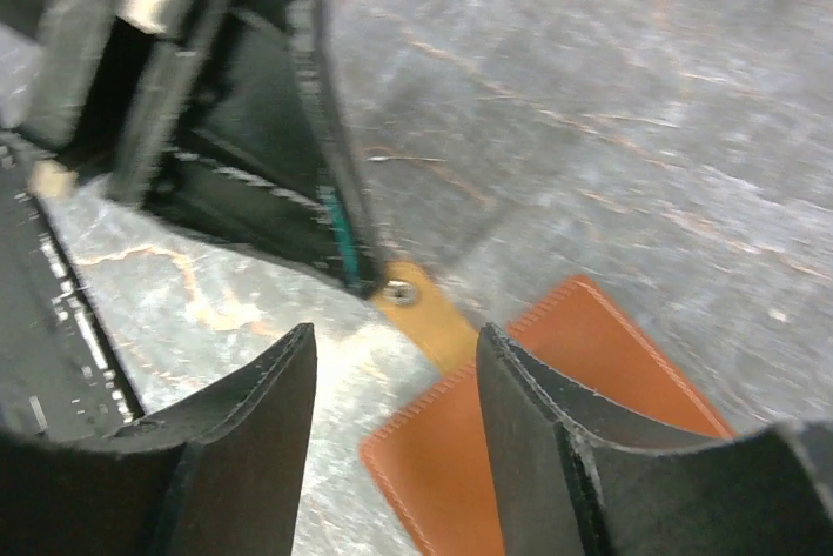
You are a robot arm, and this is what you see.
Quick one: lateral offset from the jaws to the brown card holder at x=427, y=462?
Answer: Right: 1.0 centimeters
